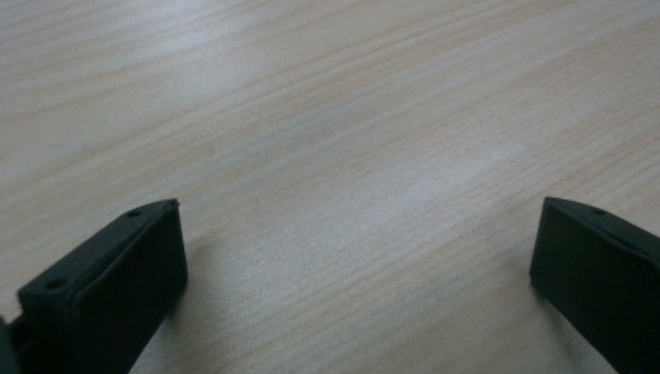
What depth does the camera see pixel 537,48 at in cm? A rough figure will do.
14

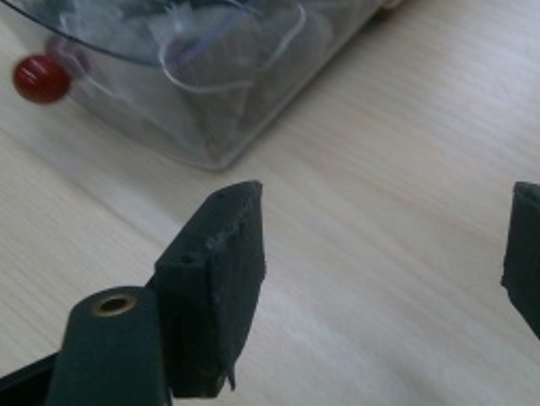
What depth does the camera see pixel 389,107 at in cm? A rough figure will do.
20

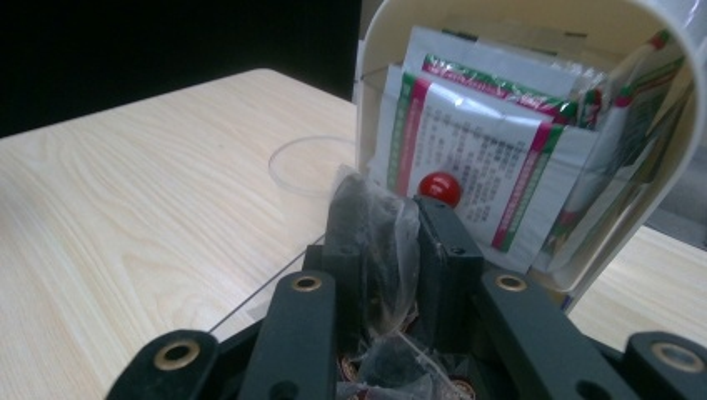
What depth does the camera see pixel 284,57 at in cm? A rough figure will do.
120

